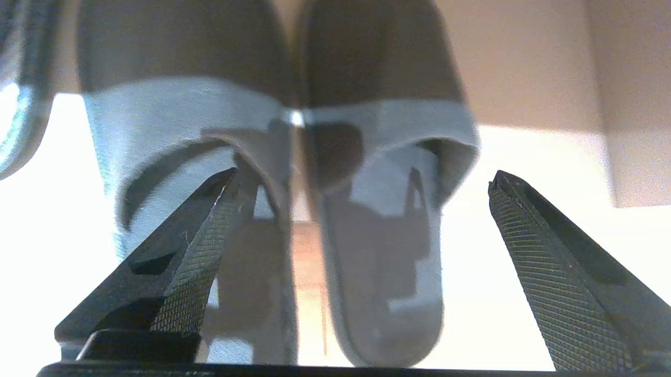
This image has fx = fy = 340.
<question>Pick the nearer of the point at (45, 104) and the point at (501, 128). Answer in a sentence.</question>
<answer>When the point at (45, 104) and the point at (501, 128) are compared by distance to the camera, the closer is the point at (45, 104).</answer>
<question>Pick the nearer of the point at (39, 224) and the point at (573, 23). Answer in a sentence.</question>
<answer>When the point at (39, 224) and the point at (573, 23) are compared by distance to the camera, the closer is the point at (39, 224).</answer>
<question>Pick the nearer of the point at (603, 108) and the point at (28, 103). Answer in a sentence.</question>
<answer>When the point at (603, 108) and the point at (28, 103) are compared by distance to the camera, the closer is the point at (28, 103).</answer>
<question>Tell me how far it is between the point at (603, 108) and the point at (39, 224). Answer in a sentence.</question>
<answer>The segment joining the point at (603, 108) and the point at (39, 224) has a length of 45.5 cm.</answer>
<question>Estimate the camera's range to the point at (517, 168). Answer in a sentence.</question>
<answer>The distance from the camera to the point at (517, 168) is 29.3 cm.</answer>
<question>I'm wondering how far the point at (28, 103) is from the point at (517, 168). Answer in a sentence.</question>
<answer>The real-world distance between the point at (517, 168) and the point at (28, 103) is approximately 34.0 cm.</answer>
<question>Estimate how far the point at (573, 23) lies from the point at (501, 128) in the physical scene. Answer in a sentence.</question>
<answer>The straight-line distance between the point at (501, 128) and the point at (573, 23) is 15.5 cm.</answer>
